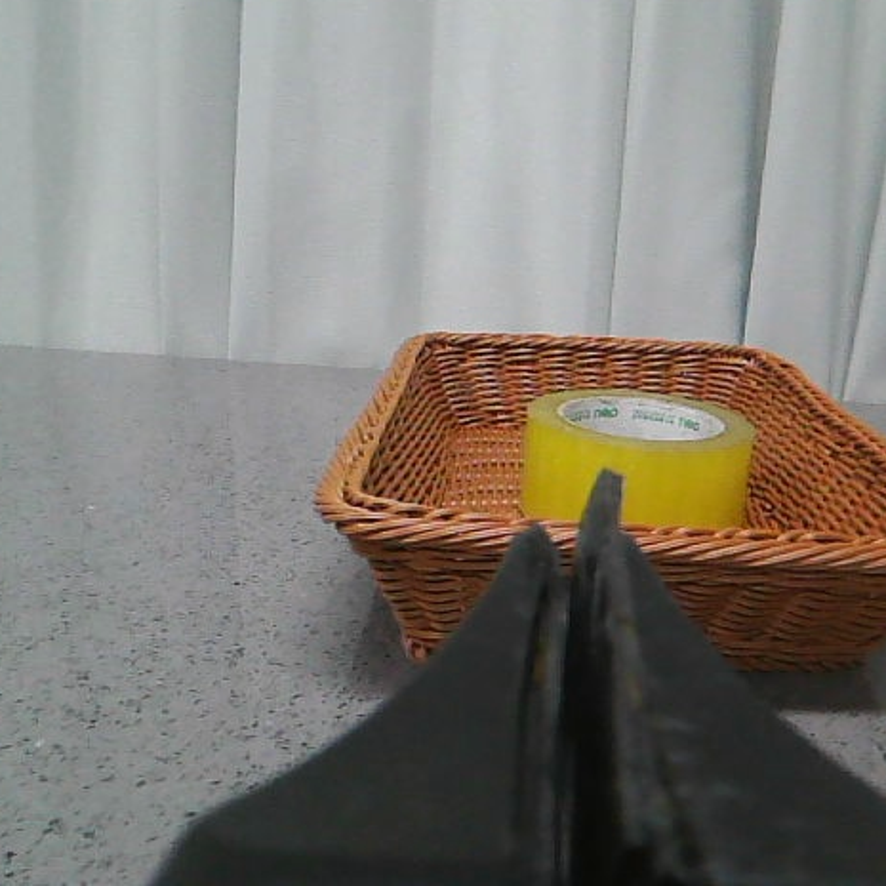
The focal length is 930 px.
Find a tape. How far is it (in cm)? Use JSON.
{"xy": [681, 448], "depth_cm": 40.7}
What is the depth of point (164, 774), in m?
0.273
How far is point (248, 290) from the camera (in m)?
0.772
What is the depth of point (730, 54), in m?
0.747
